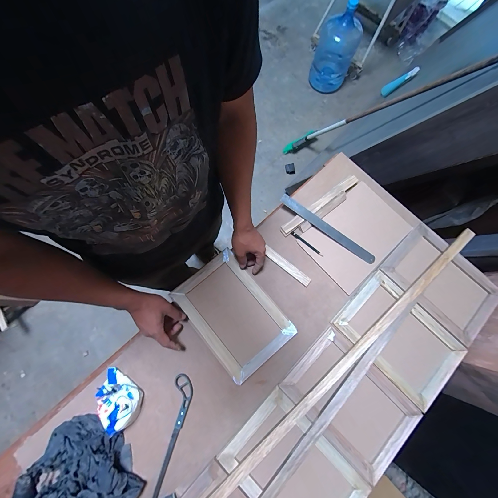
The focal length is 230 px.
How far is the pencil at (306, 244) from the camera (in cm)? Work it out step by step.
Edge pixels: (292, 232), (322, 256)
Physical span across the view ≈ 11.1 cm
Apparent span = √((322 - 292)² + (256 - 232)²) = 38 px
Distance = focal length × physical span / apparent span = 230 × 11.1 / 38 = 67.2 cm
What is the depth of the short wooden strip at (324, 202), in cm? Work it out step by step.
Edge pixels: (284, 235), (358, 179)
Physical span across the view ≈ 28.2 cm
Apparent span = √((358 - 284)² + (235 - 179)²) = 93 px
Distance = focal length × physical span / apparent span = 230 × 28.2 / 93 = 69.7 cm
